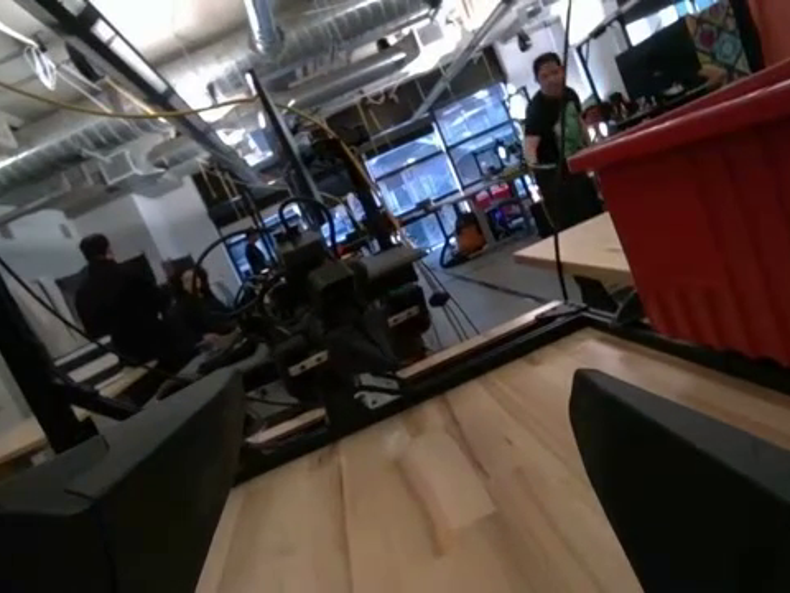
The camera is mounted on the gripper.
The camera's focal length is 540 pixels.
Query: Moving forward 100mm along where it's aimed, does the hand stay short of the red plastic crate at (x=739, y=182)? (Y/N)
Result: Y
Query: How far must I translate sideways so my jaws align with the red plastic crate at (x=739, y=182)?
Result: 248mm to the right
